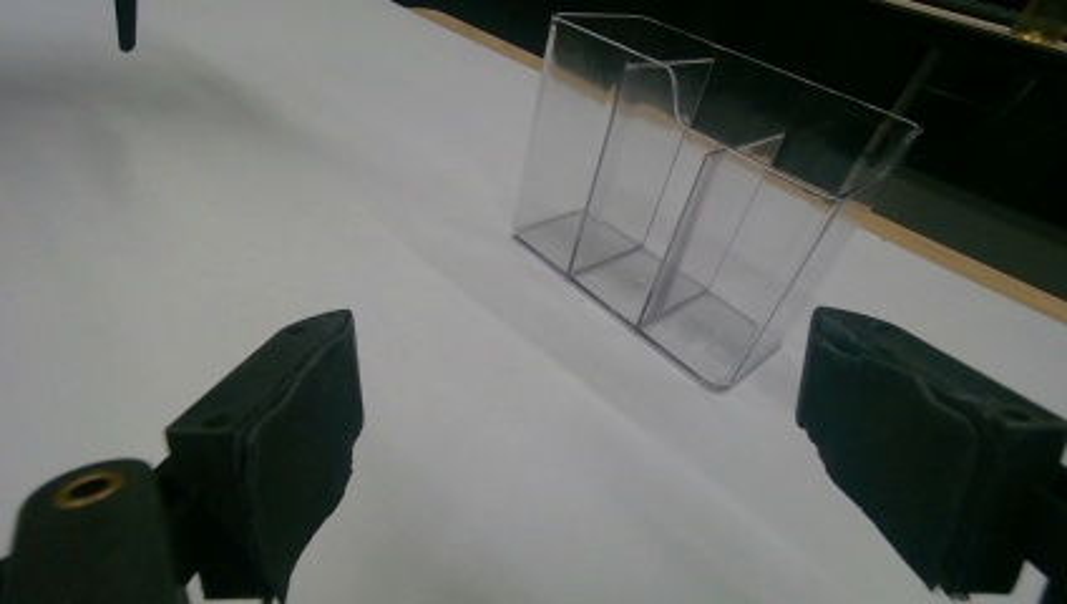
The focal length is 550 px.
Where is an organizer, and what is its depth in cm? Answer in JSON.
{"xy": [708, 167], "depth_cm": 17.9}
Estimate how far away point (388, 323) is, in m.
0.21
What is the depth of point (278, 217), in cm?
24.8
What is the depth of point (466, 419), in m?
0.18
